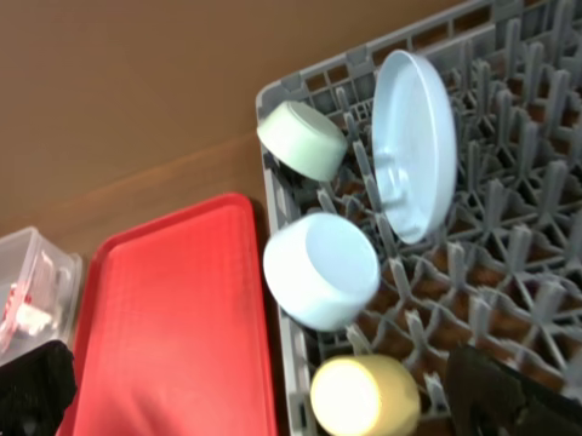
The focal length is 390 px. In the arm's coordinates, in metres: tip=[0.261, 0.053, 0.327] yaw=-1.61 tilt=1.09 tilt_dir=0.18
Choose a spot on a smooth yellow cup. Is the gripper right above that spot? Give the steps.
Smooth yellow cup: pixel (365, 400)
Spot straight below the gripper: below the picture
Error right in the picture ≈ -0.011 m
Error up in the picture ≈ 0.032 m
Picture right, in the arm's axes = (cos(yaw), sin(yaw)) = (cos(-1.61), sin(-1.61)) = (-0.039, -0.999)
Picture up, in the arm's axes = (-sin(yaw), cos(yaw)) = (0.999, -0.039)
Move = error right * picture right + error up * picture up = -0.011 * (-0.039, -0.999) + 0.032 * (0.999, -0.039) = (0.032, 0.010) m
Goal = tip + move = (0.261, 0.053) + (0.032, 0.010) = (0.293, 0.063) m
Length of the move = sqrt(0.032^2 + 0.010^2) = 0.034 m
Lined up (within 0.02 m)? 0.034 >= 0.02, so no
